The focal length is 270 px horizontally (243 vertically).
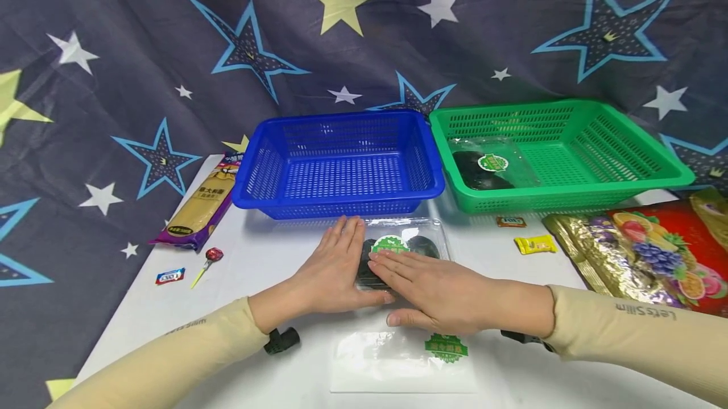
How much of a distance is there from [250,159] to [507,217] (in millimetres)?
487

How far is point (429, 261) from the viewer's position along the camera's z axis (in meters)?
0.35

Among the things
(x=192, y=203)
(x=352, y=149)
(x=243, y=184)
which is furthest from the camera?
(x=352, y=149)

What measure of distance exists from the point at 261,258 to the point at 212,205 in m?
0.17

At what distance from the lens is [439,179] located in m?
0.43

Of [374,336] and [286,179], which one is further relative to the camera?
[286,179]

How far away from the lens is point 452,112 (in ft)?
1.83

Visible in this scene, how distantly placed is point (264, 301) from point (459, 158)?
43.9 cm

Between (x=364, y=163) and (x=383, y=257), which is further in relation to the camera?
(x=364, y=163)

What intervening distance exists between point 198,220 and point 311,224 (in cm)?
21.6

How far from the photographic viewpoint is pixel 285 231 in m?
0.51

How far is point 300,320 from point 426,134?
1.365ft

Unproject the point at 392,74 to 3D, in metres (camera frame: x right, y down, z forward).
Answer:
(0.070, -0.264, 0.488)

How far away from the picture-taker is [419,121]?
1.735ft

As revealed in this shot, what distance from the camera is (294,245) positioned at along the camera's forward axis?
19.30 inches

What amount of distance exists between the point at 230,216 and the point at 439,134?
44.5cm

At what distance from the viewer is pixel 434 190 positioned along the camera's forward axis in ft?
1.35

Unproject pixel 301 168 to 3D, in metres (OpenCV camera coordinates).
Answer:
(-0.120, -0.090, 0.608)

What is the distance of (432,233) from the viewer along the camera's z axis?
0.44 m

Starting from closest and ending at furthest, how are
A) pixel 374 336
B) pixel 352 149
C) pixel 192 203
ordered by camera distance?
pixel 374 336 → pixel 192 203 → pixel 352 149

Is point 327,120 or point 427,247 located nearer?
point 427,247

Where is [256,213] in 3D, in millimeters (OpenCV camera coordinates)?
(-200, 22, 544)

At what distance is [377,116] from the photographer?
0.57m
